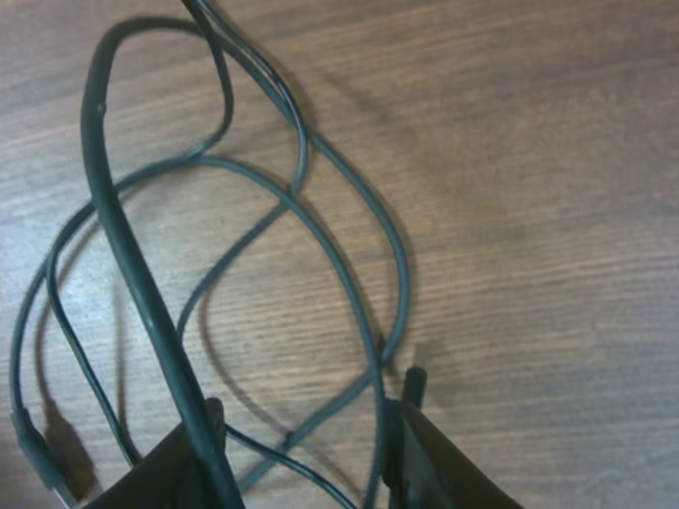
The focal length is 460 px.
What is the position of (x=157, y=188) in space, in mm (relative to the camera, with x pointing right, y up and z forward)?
(-81, 29, 199)

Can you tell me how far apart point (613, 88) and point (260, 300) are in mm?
161

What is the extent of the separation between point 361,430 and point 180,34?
0.620 ft

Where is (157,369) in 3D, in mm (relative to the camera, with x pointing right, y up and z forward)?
(-79, -50, 195)

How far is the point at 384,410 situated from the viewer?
18.3 cm

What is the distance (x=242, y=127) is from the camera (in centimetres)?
19.6

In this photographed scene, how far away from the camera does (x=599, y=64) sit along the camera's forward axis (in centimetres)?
18.2

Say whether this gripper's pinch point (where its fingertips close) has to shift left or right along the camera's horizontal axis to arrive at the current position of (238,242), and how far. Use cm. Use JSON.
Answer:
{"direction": "left", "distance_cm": 3.7}

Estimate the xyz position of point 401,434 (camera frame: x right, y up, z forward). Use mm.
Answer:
(11, -31, 81)

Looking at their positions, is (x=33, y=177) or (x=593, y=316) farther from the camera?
(x=33, y=177)

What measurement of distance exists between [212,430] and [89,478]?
6.39 inches

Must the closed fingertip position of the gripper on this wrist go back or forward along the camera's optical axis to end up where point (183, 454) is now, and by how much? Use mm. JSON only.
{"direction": "back", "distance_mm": 28}

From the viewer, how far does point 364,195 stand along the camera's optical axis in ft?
0.614

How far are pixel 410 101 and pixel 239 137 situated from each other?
74mm

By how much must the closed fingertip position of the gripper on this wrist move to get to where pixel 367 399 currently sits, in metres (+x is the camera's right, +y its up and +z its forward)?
(0.017, -0.023, 0.090)

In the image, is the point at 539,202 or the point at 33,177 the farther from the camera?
the point at 33,177

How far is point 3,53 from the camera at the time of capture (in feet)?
0.693

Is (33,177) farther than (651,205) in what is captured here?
Yes

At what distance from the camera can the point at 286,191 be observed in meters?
0.192

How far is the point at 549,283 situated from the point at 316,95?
12.0 cm

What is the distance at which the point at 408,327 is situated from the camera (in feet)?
0.606

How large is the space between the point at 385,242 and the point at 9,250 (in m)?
0.175

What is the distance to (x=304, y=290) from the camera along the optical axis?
0.190 meters

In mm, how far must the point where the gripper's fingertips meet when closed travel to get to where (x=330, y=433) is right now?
98

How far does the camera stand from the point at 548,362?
0.179 meters
